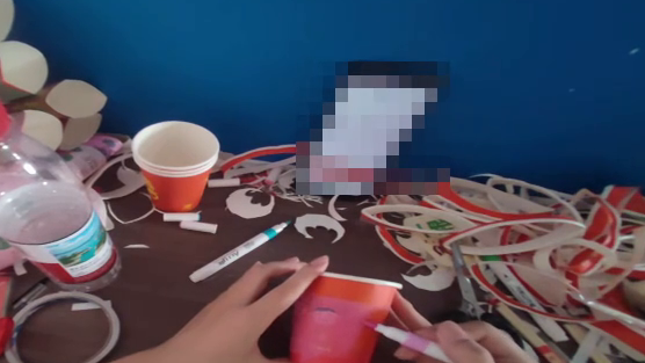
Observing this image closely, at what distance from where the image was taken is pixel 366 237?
1.289ft

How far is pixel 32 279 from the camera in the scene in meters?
0.24

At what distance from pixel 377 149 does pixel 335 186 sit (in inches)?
2.58

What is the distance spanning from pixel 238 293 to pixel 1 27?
1.034 ft

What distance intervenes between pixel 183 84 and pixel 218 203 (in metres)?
0.16

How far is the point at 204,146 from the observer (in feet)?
1.02

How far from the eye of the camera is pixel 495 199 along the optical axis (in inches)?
17.77

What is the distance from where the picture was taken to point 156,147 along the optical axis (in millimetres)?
312

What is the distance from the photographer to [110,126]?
370 millimetres

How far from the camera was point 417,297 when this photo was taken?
364 mm

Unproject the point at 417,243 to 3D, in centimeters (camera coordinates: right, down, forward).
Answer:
(8.7, 8.1, 39.8)

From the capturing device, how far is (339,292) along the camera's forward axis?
252 millimetres

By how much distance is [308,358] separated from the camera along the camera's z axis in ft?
0.79

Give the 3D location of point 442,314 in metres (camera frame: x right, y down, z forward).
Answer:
(0.101, 0.153, 0.351)

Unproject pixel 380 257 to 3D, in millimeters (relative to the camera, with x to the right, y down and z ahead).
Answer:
(53, 96, 378)

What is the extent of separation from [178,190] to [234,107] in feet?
0.47
